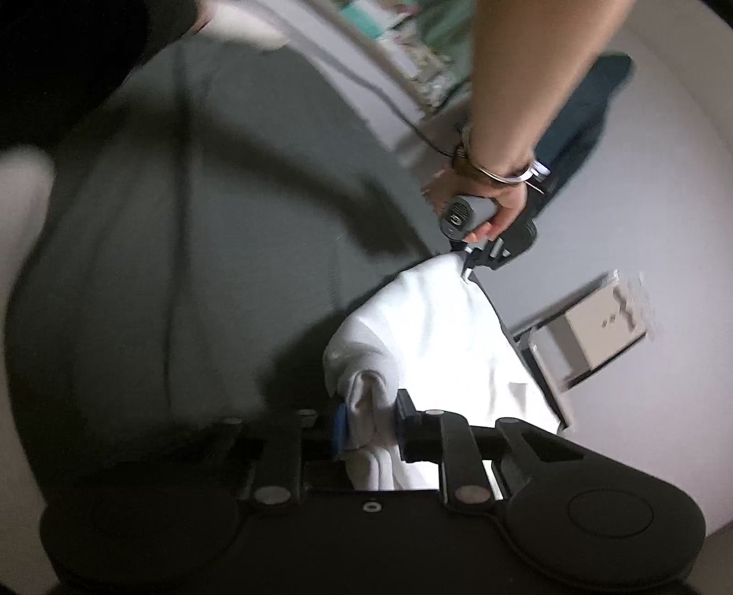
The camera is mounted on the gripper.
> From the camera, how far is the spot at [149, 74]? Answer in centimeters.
Maybe 20.7 cm.
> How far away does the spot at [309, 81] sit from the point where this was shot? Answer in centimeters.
Maybe 52.1 cm.
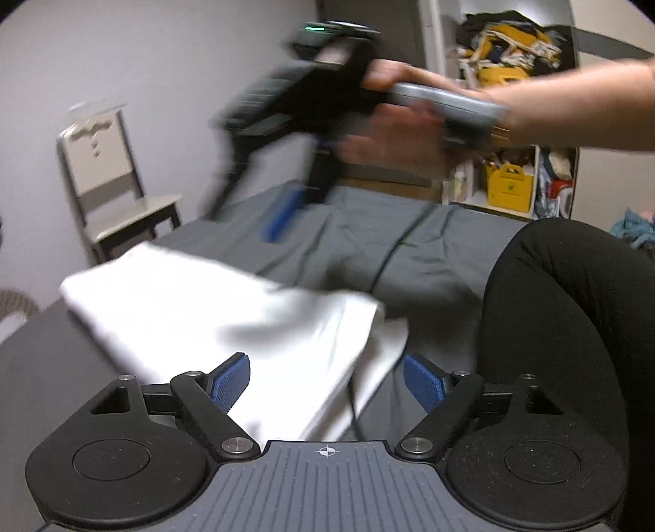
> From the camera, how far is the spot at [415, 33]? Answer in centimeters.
Maybe 154.1 cm.
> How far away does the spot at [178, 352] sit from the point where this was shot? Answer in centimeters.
Maybe 24.3 cm.
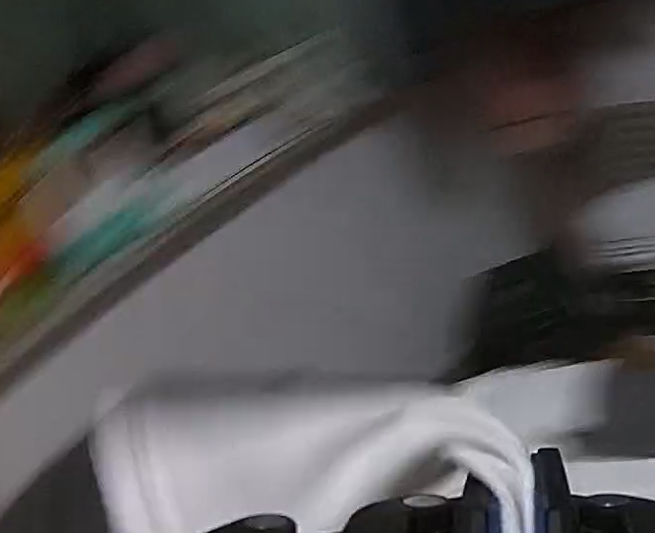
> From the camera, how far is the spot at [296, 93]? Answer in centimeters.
Maybe 125.9 cm.
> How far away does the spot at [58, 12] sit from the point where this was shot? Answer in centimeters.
Maybe 151.5 cm.
